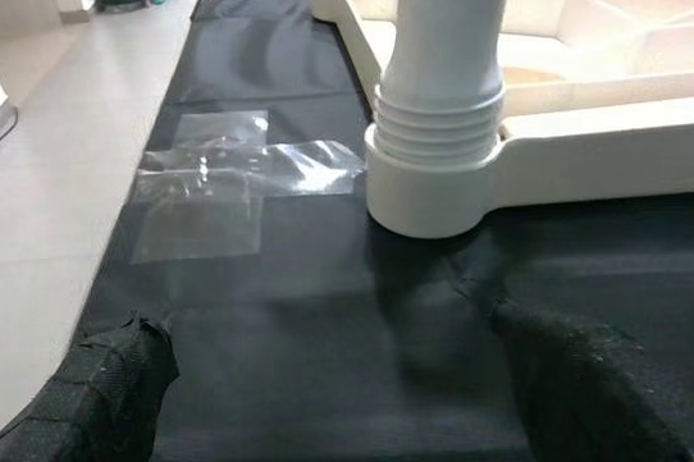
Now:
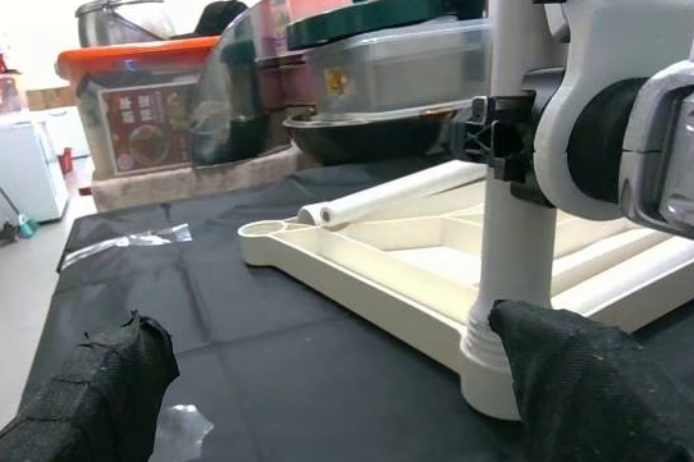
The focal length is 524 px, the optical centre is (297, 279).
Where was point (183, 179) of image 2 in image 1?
out of view
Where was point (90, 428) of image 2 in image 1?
on the gripper
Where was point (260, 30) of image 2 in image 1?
out of view
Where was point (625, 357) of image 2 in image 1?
on the gripper
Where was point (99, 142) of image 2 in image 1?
out of view
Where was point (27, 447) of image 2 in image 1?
on the gripper
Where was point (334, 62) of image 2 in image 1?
out of view
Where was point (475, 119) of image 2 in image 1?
out of view
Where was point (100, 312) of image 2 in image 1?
[243, 43]
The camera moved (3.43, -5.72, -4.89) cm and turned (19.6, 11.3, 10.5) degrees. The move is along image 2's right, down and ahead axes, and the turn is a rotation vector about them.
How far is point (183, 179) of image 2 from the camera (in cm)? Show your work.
In image 1: out of view, so can't triangulate
Estimated depth: about 120.3 cm
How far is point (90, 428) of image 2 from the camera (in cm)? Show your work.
In image 1: it moves with the camera, so can't triangulate
Estimated depth: about 7.0 cm
